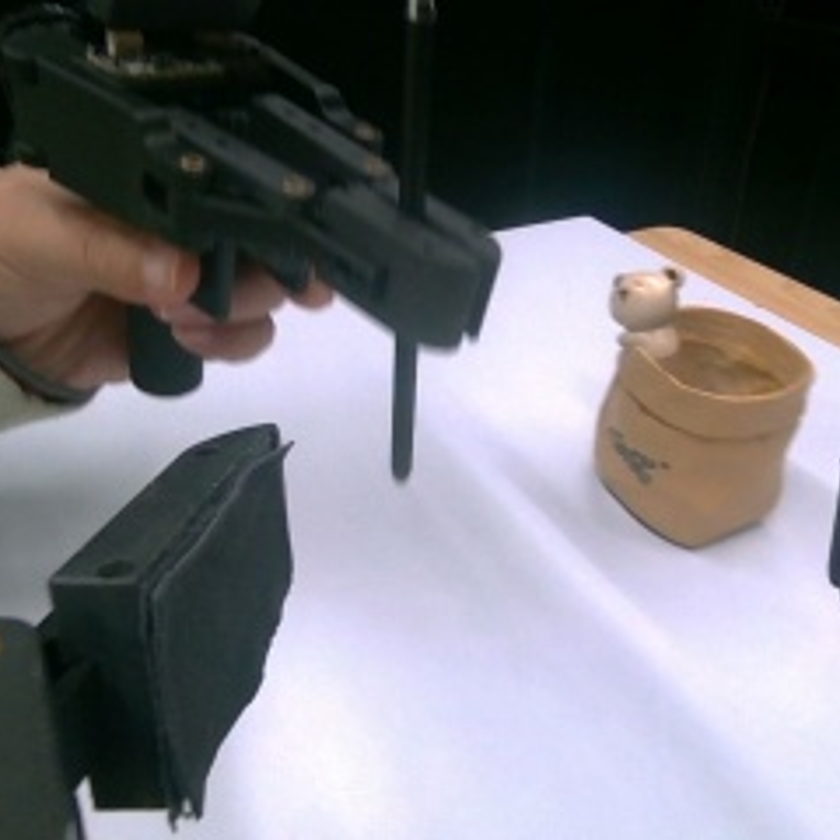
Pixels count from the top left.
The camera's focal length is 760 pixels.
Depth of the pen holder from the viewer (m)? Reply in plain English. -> From the viewpoint of this photo, the pen holder is 0.283 metres away.
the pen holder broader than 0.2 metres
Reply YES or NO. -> NO
